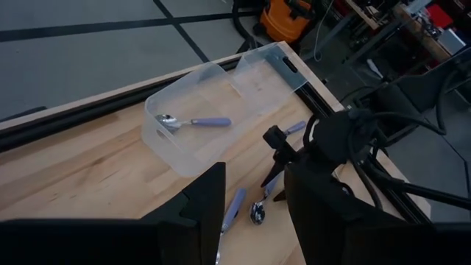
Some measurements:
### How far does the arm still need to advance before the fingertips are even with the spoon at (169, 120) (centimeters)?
30.7 centimeters more.

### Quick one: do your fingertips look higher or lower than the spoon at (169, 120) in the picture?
In the picture, the fingertips appear lower than the spoon at (169, 120).

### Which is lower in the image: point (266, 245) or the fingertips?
Point (266, 245) is lower in the image.

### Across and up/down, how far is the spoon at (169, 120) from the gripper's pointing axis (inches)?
It's 5.1 inches to the left and 2.5 inches down in the gripper's frame.

